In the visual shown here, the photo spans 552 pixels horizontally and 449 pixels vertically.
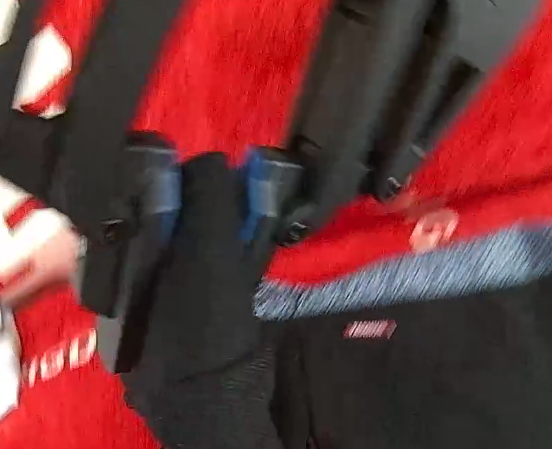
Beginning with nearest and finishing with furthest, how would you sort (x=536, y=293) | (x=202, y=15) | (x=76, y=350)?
1. (x=536, y=293)
2. (x=202, y=15)
3. (x=76, y=350)

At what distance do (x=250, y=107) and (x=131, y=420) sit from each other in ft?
0.74

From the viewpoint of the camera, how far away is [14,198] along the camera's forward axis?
1.043 feet

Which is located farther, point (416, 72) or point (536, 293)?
point (536, 293)

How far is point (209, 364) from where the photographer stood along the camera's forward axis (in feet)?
0.30

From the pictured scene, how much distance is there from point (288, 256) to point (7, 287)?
0.921 ft

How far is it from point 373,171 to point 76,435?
28.3 cm

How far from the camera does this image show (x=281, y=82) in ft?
0.86

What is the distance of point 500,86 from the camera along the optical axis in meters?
0.23

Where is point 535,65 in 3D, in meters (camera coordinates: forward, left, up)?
(0.220, -0.161, 0.112)

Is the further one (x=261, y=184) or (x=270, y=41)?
(x=270, y=41)

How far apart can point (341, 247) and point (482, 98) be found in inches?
5.86

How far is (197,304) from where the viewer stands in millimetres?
92

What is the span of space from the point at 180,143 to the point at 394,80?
221 mm

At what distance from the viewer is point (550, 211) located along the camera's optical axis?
0.26 m

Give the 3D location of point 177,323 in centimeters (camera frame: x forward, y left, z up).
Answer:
(9.2, 2.2, -2.2)

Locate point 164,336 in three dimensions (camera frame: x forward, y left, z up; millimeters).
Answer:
(92, 25, -25)

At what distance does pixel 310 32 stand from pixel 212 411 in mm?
225

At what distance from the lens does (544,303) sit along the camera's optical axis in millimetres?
183

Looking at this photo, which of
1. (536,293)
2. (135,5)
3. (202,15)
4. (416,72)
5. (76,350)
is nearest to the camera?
(135,5)

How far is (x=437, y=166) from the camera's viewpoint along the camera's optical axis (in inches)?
10.50

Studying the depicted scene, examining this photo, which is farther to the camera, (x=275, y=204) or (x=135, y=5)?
(x=275, y=204)

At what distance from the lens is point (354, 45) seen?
8.8 centimetres
